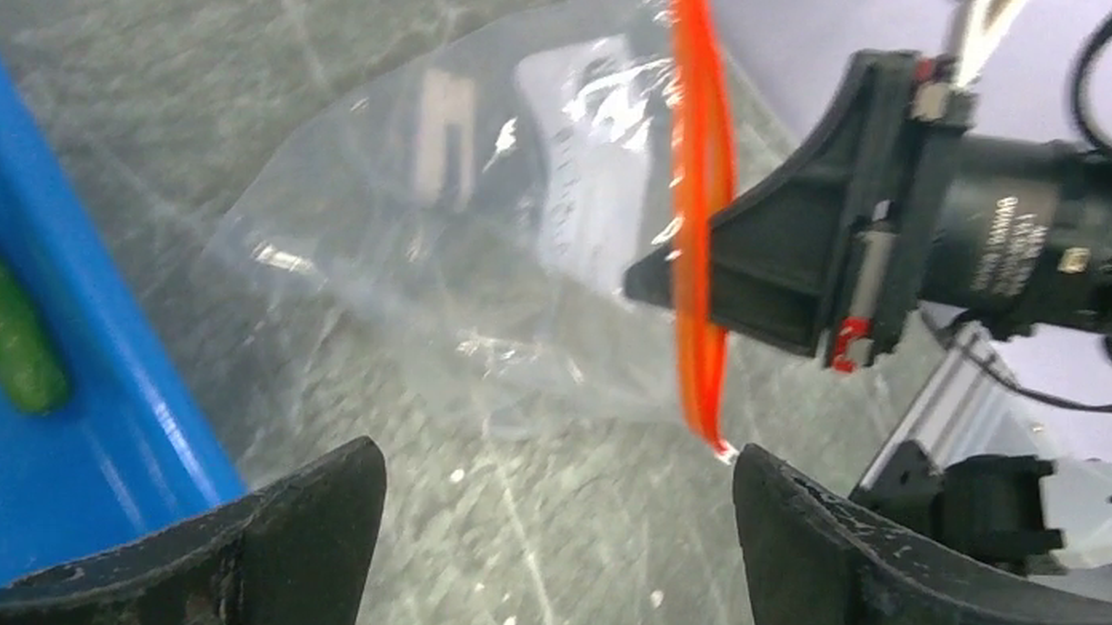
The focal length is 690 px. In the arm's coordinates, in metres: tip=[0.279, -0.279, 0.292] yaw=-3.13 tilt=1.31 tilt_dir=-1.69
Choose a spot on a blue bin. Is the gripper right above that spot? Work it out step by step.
Blue bin: pixel (37, 491)
Spot straight below the gripper: (348, 573)
Error right in the image ≈ -0.151 m
Error up in the image ≈ 0.028 m
Image right, in the arm's axes = (cos(yaw), sin(yaw)) = (cos(-3.13), sin(-3.13)) = (-1.000, -0.012)
Image up, in the arm's axes = (-sin(yaw), cos(yaw)) = (0.012, -1.000)
Move = error right × image right + error up × image up = -0.151 × (-1.000, -0.012) + 0.028 × (0.012, -1.000) = (0.151, -0.026) m
New position = tip + move = (0.279, -0.279) + (0.151, -0.026) = (0.430, -0.305) m
Distance to move = √(0.151² + (-0.026)²) = 0.153 m
Lined up (within 0.02 m)? 0.153 ≥ 0.02, so no
